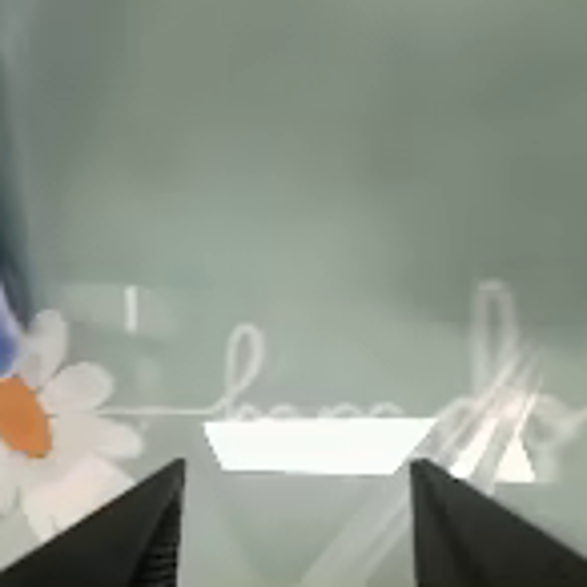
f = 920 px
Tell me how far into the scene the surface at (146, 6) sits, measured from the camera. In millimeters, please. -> 200 millimeters
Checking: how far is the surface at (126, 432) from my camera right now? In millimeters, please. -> 288 millimeters
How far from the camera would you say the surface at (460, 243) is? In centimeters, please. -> 18.4 centimeters
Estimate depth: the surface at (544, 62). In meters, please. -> 0.156 meters
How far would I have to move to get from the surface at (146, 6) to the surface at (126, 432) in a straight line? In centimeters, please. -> 13.9 centimeters
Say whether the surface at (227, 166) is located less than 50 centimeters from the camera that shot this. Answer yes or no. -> yes
